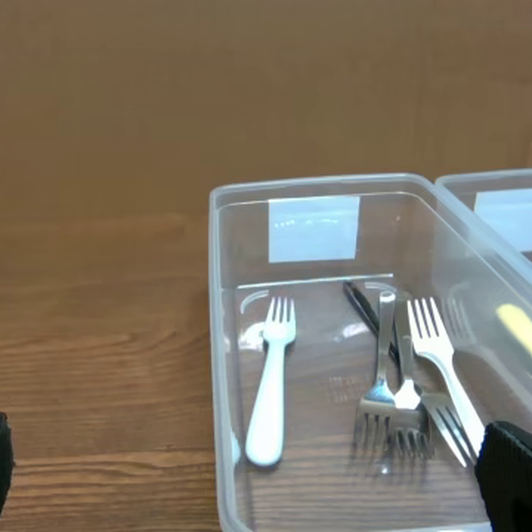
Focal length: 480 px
### Locate a white plastic fork and estimate the distance from the camera (cm). Format: JSON
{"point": [269, 386], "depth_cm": 33}

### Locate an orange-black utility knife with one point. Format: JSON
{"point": null}

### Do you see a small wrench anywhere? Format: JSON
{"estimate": false}

